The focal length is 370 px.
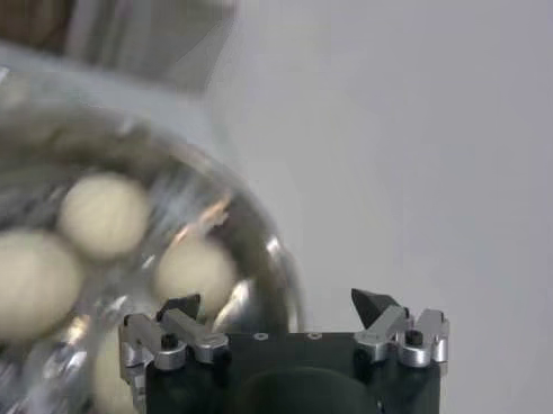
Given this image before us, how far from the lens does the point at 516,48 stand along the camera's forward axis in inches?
14.54

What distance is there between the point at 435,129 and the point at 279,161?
272mm

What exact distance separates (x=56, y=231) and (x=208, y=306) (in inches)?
5.70

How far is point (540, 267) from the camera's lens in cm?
34.6

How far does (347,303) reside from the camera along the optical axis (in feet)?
1.678

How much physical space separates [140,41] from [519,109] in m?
1.158

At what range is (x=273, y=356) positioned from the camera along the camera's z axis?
0.150 metres

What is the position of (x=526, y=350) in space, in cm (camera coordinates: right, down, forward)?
(23.4, 13.5, 35.2)

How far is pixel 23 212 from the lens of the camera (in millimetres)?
304

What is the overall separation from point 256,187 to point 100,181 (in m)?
0.389

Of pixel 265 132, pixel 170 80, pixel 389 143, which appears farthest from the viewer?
pixel 170 80

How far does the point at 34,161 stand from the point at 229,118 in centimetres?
48.5

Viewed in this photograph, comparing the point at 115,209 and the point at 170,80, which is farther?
the point at 170,80

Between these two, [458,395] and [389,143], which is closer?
[458,395]

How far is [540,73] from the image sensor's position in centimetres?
35.4

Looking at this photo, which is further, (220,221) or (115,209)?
(220,221)

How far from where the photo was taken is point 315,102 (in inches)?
22.53

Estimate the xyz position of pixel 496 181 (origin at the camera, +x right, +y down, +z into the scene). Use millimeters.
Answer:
(219, -25, 377)

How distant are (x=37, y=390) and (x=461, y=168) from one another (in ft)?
1.391

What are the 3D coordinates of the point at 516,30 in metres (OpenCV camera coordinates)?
(0.233, -0.171, 0.370)

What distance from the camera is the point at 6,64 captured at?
58.4 cm

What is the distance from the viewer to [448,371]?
40.4cm

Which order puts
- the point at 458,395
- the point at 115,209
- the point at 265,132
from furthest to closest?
the point at 265,132 > the point at 458,395 > the point at 115,209
